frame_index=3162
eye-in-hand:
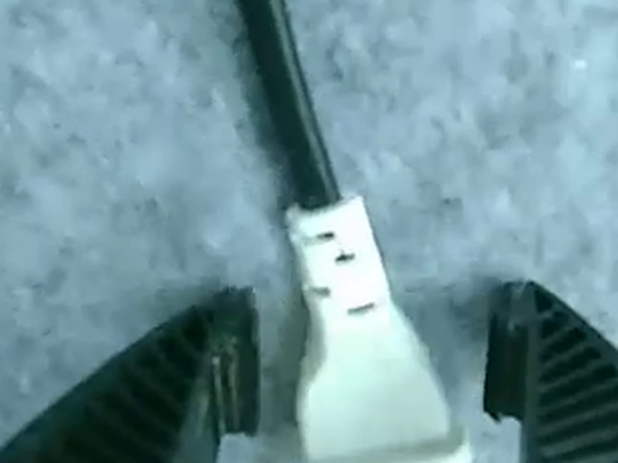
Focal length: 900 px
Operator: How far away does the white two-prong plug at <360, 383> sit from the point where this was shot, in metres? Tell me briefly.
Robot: Roughly 0.123 metres.
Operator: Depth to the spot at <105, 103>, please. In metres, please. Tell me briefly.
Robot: About 0.105 metres from the camera.
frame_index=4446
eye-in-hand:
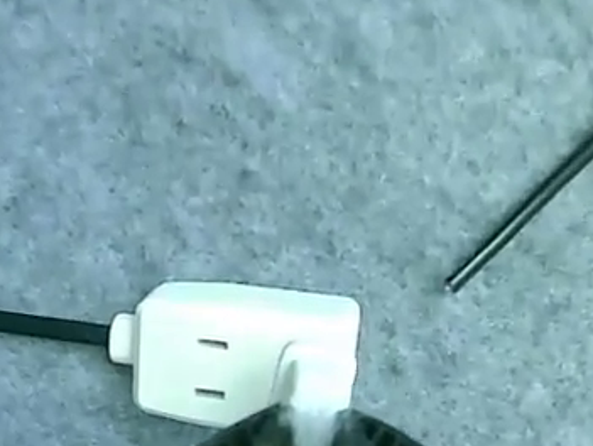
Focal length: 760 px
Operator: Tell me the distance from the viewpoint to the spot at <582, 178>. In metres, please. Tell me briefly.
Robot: Roughly 0.170 metres.
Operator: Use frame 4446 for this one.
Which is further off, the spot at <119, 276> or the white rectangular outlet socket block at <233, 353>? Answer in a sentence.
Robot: That's the spot at <119, 276>.
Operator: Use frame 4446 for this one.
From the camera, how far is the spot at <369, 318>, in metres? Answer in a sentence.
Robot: The spot at <369, 318> sits about 0.180 metres away.
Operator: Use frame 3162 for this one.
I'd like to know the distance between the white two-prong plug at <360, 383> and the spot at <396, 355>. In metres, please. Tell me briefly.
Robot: Close to 0.006 metres.
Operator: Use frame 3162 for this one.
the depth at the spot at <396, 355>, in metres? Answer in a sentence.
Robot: Its depth is about 0.121 metres.
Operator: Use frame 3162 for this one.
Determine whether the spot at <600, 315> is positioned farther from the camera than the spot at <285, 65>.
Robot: Yes
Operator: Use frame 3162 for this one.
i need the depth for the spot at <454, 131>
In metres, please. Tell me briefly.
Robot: Estimated at 0.108 metres.
